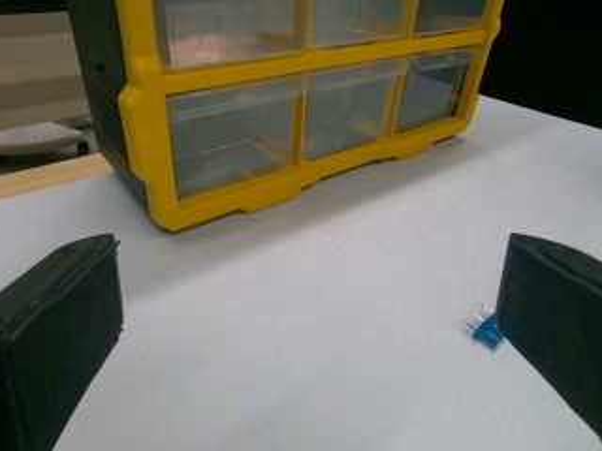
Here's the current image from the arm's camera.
**Give the depth of pixel column 350, row 175 relative to the camera.
1: 219 mm
2: 763 mm
3: 409 mm**
3

**Give the depth of pixel column 352, row 113 relative to the camera.
1: 387 mm
2: 3219 mm
3: 1589 mm
4: 785 mm**
1

**Which is the closer of the two, pixel column 505, row 233 or pixel column 439, row 181?
1: pixel column 439, row 181
2: pixel column 505, row 233**
2

**Distance of pixel column 57, row 98 from the lens?
1: 1884 mm
2: 1169 mm**
2

**Find the depth of pixel column 162, row 423.
1: 187 mm
2: 62 mm
3: 36 mm
4: 108 mm**
1

**I want to know how far pixel column 446, row 153 is from the camera.
1: 2161 mm
2: 217 mm
3: 467 mm
4: 1005 mm**
3

**What's the spatial distance between pixel column 352, row 113 and pixel column 439, row 181?
1: 108 mm
2: 18 mm
3: 59 mm
4: 33 mm**
1

